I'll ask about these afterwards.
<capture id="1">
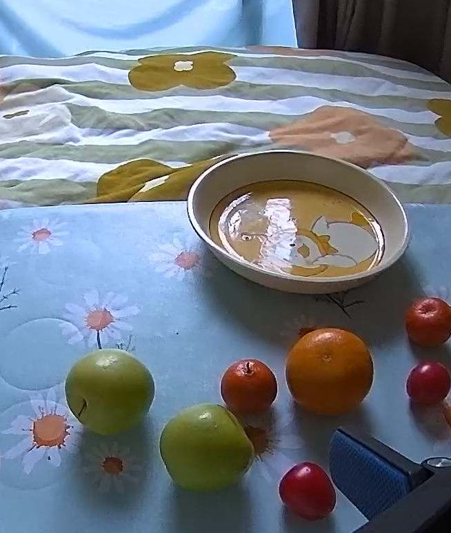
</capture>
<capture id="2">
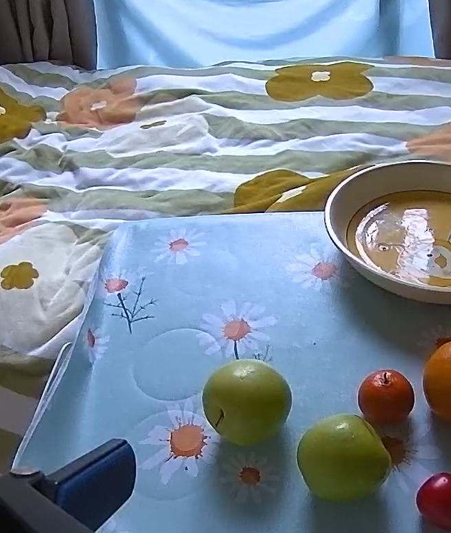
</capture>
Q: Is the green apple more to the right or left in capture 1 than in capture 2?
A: Left
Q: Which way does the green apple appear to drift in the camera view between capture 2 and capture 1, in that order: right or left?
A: Left
